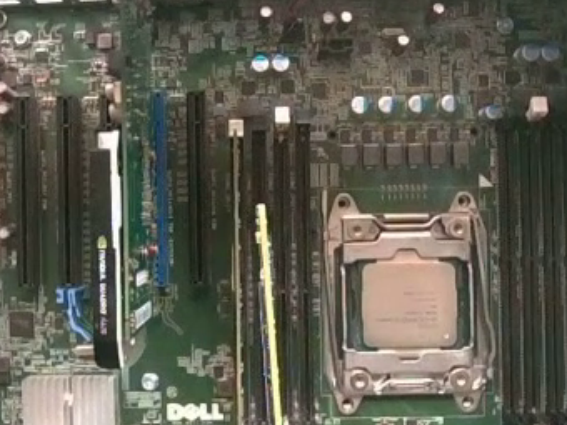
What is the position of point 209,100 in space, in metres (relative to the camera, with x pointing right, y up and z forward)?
(-0.035, 0.053, 0.312)

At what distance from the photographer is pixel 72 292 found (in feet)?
0.966

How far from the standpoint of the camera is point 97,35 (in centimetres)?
31.0

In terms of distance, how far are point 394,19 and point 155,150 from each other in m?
0.128

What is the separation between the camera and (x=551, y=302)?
314 mm

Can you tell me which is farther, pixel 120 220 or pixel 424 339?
pixel 424 339

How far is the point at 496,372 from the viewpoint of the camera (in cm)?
31.5

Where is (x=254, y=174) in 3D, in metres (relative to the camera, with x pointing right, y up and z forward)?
(-0.014, 0.018, 0.308)

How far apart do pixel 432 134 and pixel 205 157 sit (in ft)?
0.349

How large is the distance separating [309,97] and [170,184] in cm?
7.7

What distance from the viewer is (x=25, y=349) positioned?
1.013ft

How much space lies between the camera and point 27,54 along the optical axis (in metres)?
0.310

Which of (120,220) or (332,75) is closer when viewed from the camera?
(120,220)

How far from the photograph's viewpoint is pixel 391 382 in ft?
1.013

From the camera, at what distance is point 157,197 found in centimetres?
29.9

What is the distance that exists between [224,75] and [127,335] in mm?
135

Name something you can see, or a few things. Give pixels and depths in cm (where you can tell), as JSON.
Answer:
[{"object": "processor socket", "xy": [407, 302], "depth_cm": 30.7}, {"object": "ram", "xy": [269, 302]}, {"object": "expansion card", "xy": [109, 255], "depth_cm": 24.1}]

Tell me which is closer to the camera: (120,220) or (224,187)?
(120,220)
